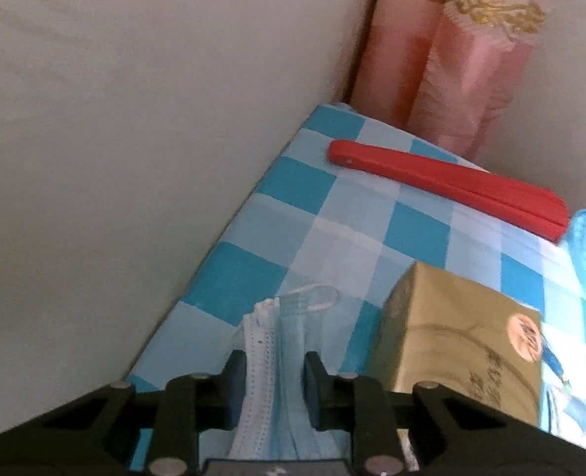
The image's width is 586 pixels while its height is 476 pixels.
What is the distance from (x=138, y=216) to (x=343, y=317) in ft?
0.48

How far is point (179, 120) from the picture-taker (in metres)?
0.15

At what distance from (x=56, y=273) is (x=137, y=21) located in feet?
0.29

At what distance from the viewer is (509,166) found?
1.00 m

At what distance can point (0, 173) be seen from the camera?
7.0 centimetres

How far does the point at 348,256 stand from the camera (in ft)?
0.88

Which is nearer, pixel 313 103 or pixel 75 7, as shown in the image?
pixel 75 7

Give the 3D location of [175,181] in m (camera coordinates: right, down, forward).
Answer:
(-0.056, -0.028, 0.170)

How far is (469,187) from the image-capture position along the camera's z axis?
13.16 inches

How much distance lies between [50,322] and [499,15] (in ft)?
1.53

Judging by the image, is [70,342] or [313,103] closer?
[70,342]

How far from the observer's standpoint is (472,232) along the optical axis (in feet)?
1.03

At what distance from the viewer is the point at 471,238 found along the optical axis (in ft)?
1.01

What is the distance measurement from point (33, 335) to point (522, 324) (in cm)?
23.9

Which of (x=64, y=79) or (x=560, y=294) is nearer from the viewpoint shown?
(x=64, y=79)

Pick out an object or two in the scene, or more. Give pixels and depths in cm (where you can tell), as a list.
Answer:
- light blue face mask (280, 365)
- checked table (328, 218): 29.1 cm
- gold tissue pack (457, 335): 16.7 cm

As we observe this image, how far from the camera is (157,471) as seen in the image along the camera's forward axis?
2.09 inches

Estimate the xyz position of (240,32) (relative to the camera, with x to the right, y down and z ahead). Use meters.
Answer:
(-0.025, -0.104, 0.163)
